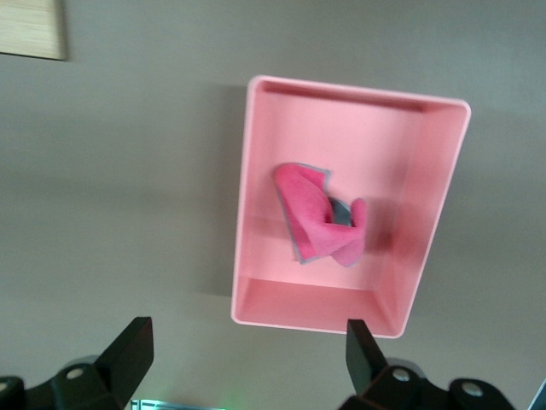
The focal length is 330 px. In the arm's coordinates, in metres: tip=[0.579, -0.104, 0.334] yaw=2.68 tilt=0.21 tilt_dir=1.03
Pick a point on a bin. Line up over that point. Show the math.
Bin: pixel (264, 196)
Spot straight below the gripper: (269, 172)
Error right in the picture ≈ -0.008 m
Error up in the picture ≈ -0.038 m
Picture right, in the arm's axes = (cos(yaw), sin(yaw)) = (cos(2.68), sin(2.68)) = (-0.895, 0.445)
Picture up, in the arm's axes = (-sin(yaw), cos(yaw)) = (-0.445, -0.895)
Move = error right × picture right + error up × picture up = -0.008 × (-0.895, 0.445) + (-0.038) × (-0.445, -0.895) = (0.024, 0.030) m
Target = tip + move = (0.579, -0.104) + (0.024, 0.030) = (0.603, -0.074) m
Length of the move = √(0.024² + 0.030²) = 0.038 m
Lined up before the move (within 0.02 m)? 0.038 ≥ 0.02, so no
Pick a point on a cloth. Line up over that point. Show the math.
Cloth: pixel (321, 224)
Spot straight below the gripper: (269, 172)
Error right in the picture ≈ 0.075 m
Error up in the picture ≈ -0.072 m
Picture right, in the arm's axes = (cos(yaw), sin(yaw)) = (cos(2.68), sin(2.68)) = (-0.895, 0.445)
Picture up, in the arm's axes = (-sin(yaw), cos(yaw)) = (-0.445, -0.895)
Move = error right × picture right + error up × picture up = 0.075 × (-0.895, 0.445) + (-0.072) × (-0.445, -0.895) = (-0.035, 0.098) m
Target = tip + move = (0.579, -0.104) + (-0.035, 0.098) = (0.544, -0.006) m
Length of the move = √((-0.035)² + 0.098²) = 0.104 m
Lined up before the move (within 0.02 m)? 0.104 ≥ 0.02, so no
